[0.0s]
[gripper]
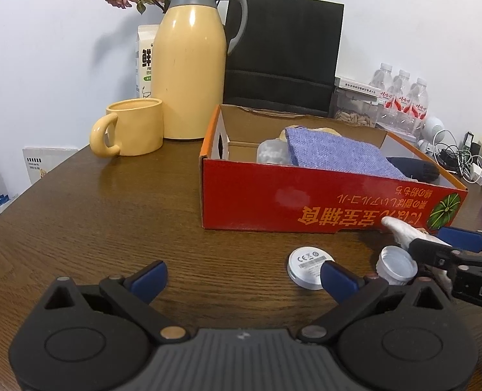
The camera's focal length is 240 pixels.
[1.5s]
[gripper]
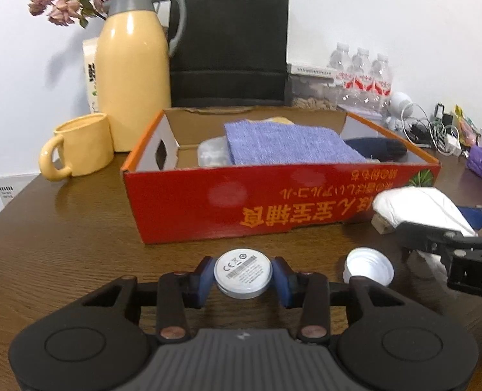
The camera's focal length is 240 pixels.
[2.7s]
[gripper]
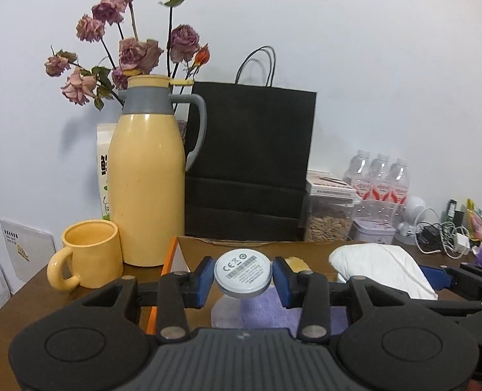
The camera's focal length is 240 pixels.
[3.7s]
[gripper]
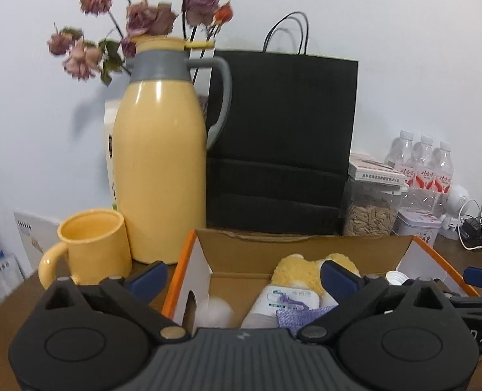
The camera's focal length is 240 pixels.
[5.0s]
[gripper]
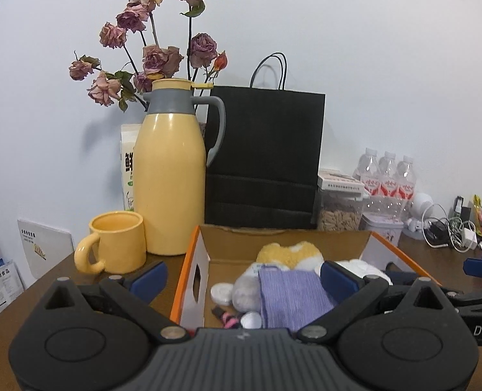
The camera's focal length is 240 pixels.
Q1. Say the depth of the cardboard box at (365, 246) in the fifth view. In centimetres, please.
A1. 41.0

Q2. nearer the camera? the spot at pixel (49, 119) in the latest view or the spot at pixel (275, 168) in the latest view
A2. spot at pixel (275, 168) in the latest view

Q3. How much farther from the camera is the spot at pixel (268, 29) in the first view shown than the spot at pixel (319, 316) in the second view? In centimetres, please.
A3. 35.6

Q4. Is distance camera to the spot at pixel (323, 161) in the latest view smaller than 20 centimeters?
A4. Nope.

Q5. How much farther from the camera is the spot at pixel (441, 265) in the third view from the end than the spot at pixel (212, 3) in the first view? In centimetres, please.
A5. 11.0

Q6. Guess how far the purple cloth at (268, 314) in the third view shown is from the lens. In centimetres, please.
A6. 21.6

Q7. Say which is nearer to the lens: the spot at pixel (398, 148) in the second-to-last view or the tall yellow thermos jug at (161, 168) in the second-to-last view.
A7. tall yellow thermos jug at (161, 168) in the second-to-last view

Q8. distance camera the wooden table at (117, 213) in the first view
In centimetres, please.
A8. 22.3

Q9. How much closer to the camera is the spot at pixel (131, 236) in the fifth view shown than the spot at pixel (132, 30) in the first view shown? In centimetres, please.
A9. 18.3

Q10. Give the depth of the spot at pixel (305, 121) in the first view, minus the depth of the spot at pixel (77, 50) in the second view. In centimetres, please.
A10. -9.1

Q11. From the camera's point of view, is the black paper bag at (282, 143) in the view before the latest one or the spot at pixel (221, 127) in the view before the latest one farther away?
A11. black paper bag at (282, 143) in the view before the latest one

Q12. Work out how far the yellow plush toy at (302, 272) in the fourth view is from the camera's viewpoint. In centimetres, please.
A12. 24.4

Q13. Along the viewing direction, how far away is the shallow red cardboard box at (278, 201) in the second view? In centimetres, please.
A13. 18.7

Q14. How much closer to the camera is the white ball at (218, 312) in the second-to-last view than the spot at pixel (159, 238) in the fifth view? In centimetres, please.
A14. 15.2

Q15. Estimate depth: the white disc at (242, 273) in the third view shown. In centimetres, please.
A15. 13.1

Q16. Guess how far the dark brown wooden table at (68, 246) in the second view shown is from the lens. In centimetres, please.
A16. 18.5

